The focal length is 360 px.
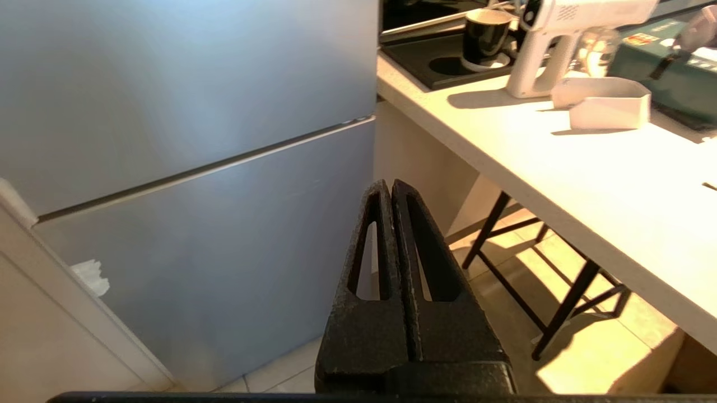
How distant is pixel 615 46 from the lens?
0.68 meters

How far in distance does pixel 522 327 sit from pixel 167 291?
1.13 meters

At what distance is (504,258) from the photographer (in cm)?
148.0

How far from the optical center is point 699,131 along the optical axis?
25.00 inches

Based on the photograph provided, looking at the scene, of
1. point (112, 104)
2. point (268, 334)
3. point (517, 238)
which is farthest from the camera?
point (517, 238)

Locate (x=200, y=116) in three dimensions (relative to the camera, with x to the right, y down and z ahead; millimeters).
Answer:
(-256, -137, 588)

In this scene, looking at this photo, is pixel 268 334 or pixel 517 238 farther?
pixel 517 238

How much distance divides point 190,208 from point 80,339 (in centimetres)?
49.4

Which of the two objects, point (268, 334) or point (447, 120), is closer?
point (447, 120)

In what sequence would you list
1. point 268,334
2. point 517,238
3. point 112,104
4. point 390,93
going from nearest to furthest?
point 112,104, point 390,93, point 268,334, point 517,238

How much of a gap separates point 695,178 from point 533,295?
0.92 meters

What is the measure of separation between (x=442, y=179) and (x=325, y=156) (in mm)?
540

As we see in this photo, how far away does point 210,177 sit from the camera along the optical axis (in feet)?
2.17

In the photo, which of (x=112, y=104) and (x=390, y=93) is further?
(x=390, y=93)

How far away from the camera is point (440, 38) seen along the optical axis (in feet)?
3.01

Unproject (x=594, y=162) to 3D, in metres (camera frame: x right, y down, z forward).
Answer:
(0.369, -0.062, 0.571)

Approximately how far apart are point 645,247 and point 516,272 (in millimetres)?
1039

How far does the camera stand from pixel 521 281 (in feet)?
4.61

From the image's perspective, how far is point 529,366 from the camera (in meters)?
1.18

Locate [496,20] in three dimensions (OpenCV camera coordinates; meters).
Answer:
(0.275, -0.365, 0.731)

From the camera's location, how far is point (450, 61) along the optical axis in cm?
82.4

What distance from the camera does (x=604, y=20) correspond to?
24.61 inches

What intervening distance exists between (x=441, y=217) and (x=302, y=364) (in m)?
0.69
